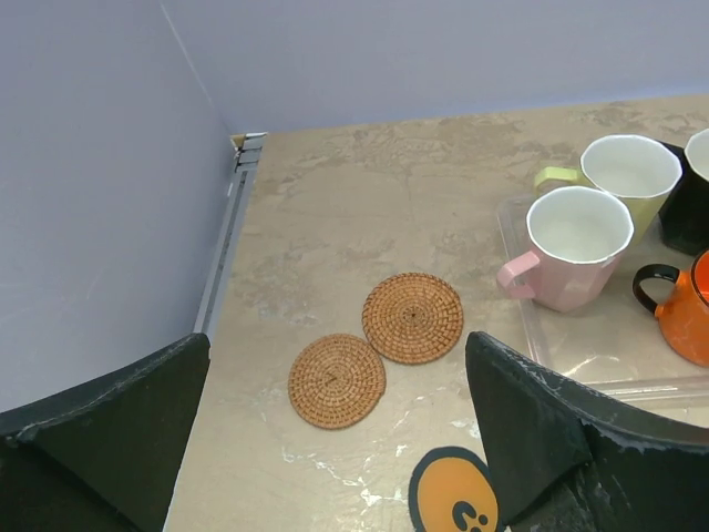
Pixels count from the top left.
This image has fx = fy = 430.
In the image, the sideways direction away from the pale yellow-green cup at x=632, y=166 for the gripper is left.
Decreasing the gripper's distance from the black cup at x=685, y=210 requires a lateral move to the right.
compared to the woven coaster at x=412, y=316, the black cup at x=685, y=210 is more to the right in this shot.
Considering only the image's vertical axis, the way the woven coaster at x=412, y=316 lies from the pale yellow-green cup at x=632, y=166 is down.
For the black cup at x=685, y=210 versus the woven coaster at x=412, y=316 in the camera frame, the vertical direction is up.
